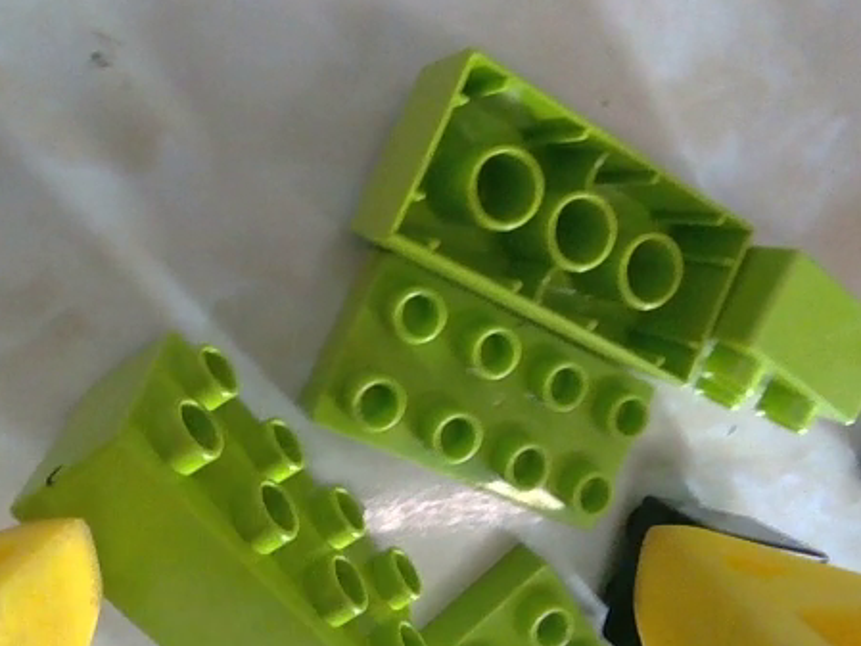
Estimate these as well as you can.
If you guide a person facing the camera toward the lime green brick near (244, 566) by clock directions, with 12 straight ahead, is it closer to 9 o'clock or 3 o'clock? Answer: 3 o'clock
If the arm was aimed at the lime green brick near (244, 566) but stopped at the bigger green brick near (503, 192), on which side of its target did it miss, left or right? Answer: right
